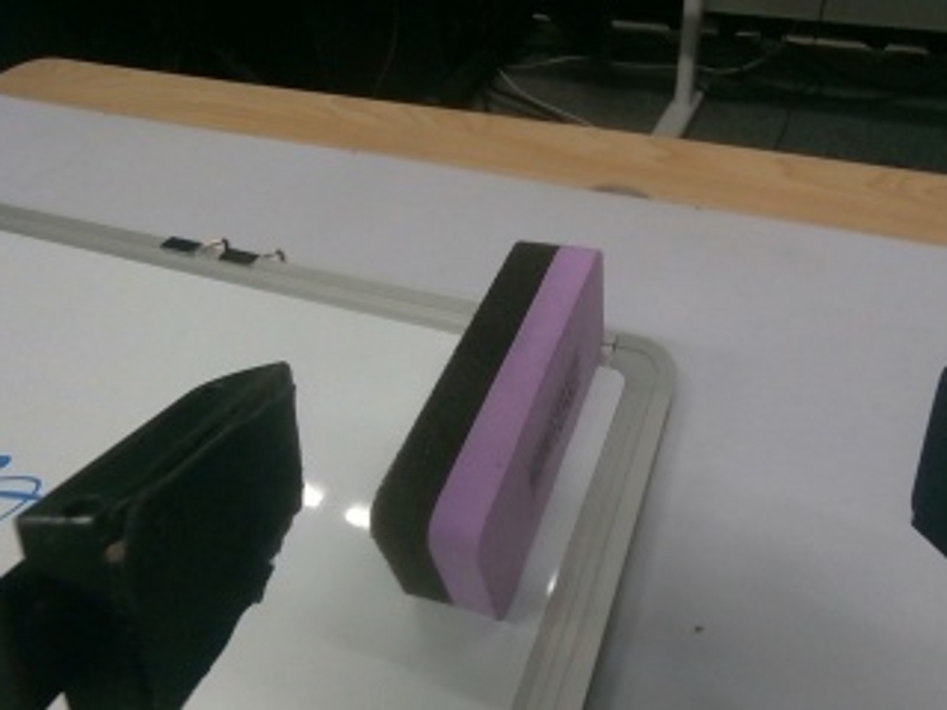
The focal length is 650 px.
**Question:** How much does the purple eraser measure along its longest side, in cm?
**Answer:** 11.1 centimeters

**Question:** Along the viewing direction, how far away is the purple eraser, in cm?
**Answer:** 16.2 centimeters

